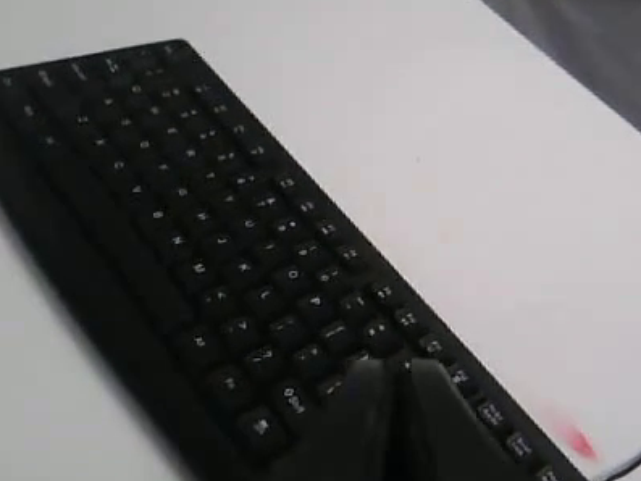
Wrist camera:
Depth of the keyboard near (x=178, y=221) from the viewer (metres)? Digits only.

0.399

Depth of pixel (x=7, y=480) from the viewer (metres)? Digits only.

0.314

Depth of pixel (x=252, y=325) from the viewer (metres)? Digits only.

0.366

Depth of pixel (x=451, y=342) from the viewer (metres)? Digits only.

0.390

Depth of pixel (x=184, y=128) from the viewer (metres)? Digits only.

0.449

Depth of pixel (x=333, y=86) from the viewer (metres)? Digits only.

0.558

